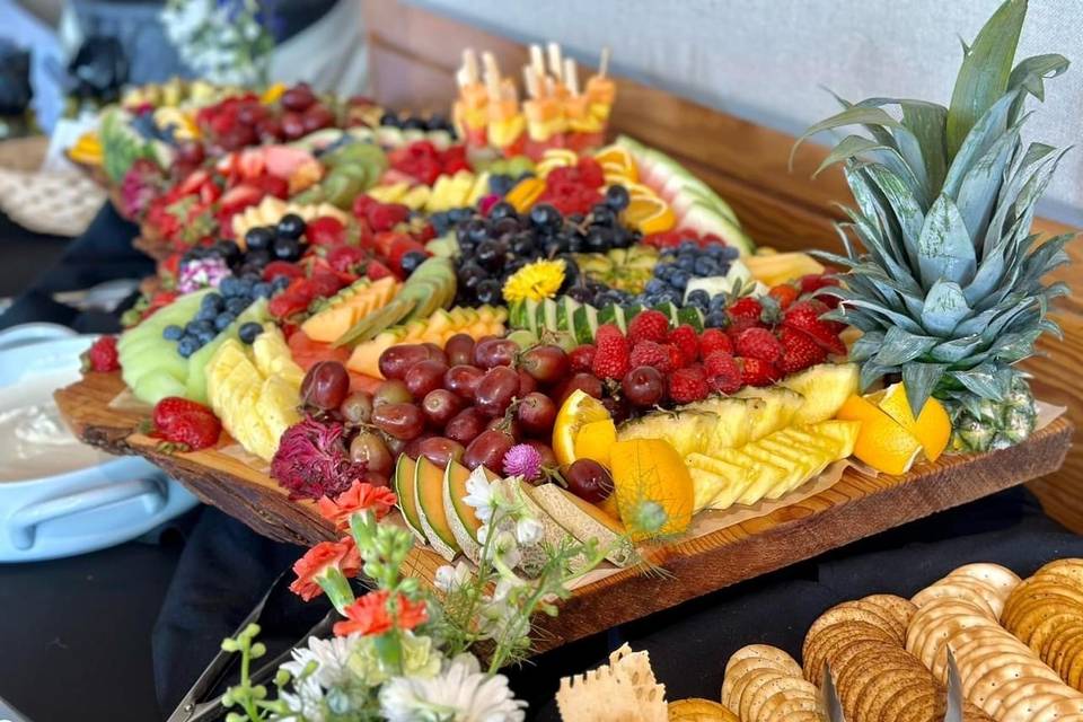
How wide is the pineapple leaf located at (945, 246) from the gripper's point of view? A rough figure will do. Write numbers in words.
Four centimetres
Can I get the width of the strawberry located at (185, 423)? A rough figure will do. Write numbers in words.
Four centimetres
What distance separates the sliced citrus half located at (880, 437) from the camera? A rough figure will do. Write numbers in words.
One hundred eighteen centimetres
How much distance separates the camera from the large wooden serving board located at (625, 587)? A rough figure will do. Write numbers in words.
One hundred nine centimetres
camera to the pineapple leaf located at (945, 246) distance pls
A rough figure will do. Write numbers in words.
One hundred fourteen centimetres
Compute the real length of the sliced citrus half located at (880, 437). A rough figure will do. Write numbers in words.
Seven centimetres
How big is the strawberry located at (185, 423) along its longest side? A rough figure will do. Write numbers in words.
Five centimetres
